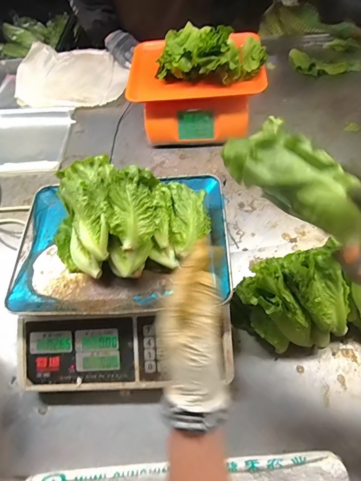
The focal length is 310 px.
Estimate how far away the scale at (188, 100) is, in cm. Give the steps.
Opposite edges: (125, 90), (265, 89)
True span ≈ 33.1 cm
Apparent span = √((265 - 125)² + (90 - 89)²) = 140 px
Distance from the camera = focal length · true span / apparent span = 310 · 33.1 / 140 = 73.3 cm
